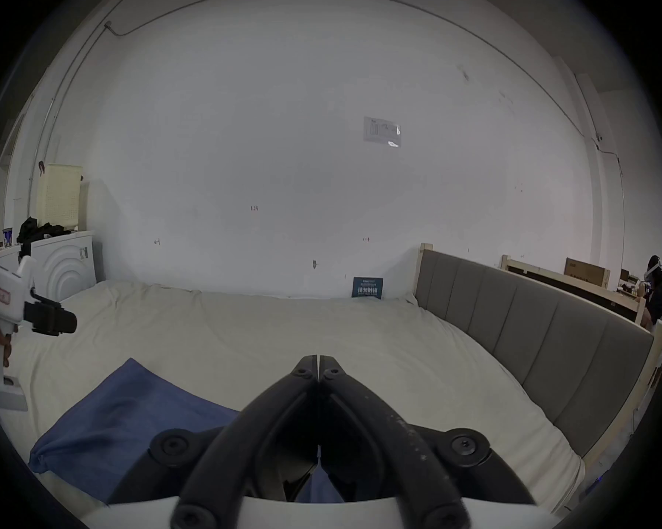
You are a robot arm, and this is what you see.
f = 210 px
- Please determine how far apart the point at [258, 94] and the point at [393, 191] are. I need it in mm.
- 973 mm
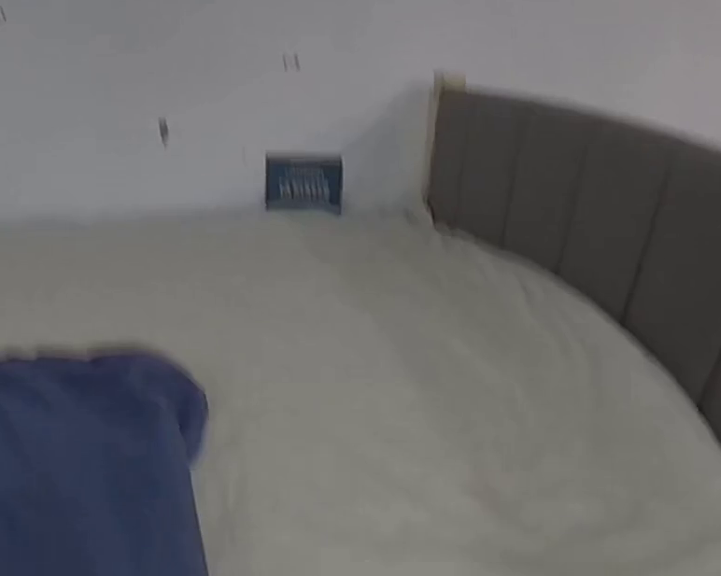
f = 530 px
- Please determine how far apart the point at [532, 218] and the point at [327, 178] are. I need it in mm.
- 526 mm
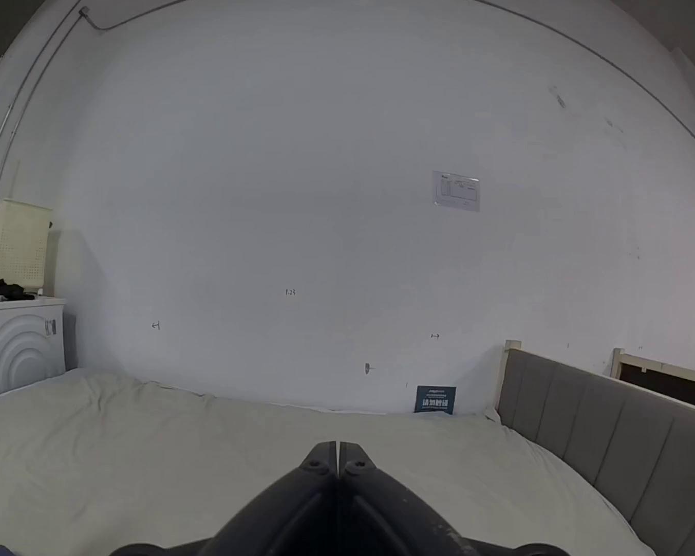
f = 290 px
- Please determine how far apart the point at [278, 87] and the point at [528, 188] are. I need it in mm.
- 1315 mm
